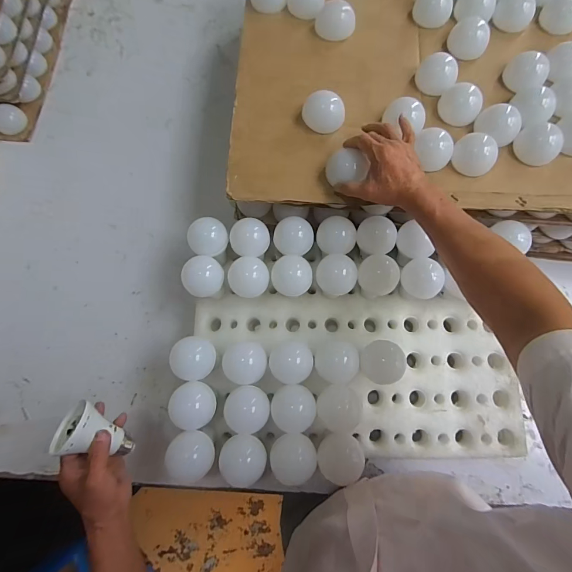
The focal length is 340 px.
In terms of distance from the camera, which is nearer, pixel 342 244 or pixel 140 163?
pixel 342 244

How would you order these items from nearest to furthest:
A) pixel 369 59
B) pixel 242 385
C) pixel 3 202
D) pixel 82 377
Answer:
pixel 242 385, pixel 369 59, pixel 82 377, pixel 3 202

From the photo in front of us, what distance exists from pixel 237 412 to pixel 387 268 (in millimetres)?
315

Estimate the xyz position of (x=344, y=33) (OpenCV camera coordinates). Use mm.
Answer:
(102, -439, 581)

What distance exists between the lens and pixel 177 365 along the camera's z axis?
0.503 meters

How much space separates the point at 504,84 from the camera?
56.2 cm

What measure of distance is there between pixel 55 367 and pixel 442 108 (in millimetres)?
841

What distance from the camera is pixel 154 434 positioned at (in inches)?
24.70

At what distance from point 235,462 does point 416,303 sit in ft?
1.278

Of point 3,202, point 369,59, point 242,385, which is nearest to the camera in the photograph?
point 242,385

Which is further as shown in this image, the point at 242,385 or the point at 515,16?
the point at 515,16

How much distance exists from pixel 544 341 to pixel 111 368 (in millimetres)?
682

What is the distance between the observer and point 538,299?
0.337 meters

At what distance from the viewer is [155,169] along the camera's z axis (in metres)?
0.767

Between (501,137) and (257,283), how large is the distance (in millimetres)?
449

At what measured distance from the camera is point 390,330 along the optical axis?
59.3cm

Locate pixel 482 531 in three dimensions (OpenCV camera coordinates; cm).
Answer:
(14.2, 17.7, 24.2)

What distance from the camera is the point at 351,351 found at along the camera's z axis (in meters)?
0.503

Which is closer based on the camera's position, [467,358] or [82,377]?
[467,358]

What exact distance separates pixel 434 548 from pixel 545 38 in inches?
31.63

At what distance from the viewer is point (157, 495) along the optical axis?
50.32 inches

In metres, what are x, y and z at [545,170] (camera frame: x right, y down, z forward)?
(0.409, -0.181, 0.519)

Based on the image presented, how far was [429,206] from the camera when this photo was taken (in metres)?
0.429
